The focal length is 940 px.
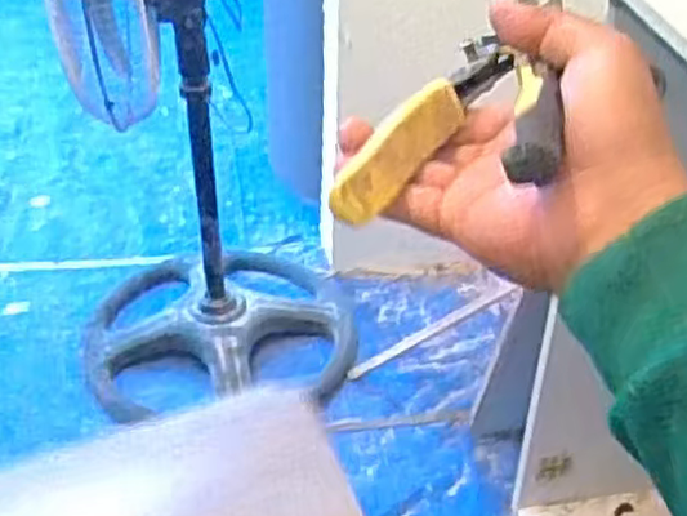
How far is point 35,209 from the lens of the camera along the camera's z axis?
208.1 centimetres

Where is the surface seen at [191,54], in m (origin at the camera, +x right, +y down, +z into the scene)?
(-0.221, -0.296, 1.379)

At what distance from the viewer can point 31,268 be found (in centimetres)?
187.6

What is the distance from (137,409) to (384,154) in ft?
4.272

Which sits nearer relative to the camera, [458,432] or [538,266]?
[538,266]

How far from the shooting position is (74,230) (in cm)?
202.1

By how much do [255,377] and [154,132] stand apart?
0.899m

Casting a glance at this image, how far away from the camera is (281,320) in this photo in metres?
1.683

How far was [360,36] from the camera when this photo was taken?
1.625 meters

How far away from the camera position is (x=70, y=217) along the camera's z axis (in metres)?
2.057

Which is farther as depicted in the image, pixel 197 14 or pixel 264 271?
pixel 264 271

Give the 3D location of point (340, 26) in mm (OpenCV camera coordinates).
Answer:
(-4, -399, 1625)

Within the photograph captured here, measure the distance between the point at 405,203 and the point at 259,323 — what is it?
129.9 cm

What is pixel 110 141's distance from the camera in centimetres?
229.5

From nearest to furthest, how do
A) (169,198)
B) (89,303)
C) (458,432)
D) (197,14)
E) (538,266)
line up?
(538,266) → (197,14) → (458,432) → (89,303) → (169,198)

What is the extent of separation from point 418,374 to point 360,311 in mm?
205

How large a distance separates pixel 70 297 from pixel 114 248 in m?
0.191

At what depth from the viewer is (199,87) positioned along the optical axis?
1438 millimetres

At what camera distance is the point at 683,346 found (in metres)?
0.295

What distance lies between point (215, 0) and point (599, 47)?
1.815m

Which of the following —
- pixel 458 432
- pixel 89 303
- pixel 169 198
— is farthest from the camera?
pixel 169 198

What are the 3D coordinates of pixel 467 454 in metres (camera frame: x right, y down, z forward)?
(0.207, 0.329, 1.567)

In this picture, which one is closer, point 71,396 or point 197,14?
point 197,14
